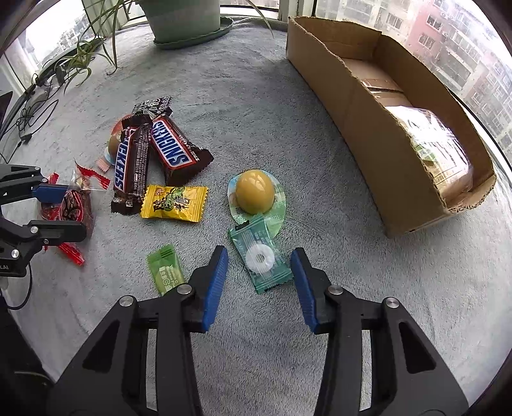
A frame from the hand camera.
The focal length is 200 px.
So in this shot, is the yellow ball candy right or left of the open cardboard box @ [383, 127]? left
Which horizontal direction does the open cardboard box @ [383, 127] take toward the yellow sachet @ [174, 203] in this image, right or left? left
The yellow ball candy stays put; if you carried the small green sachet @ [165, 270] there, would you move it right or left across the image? right
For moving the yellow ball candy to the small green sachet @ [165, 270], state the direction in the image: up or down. down
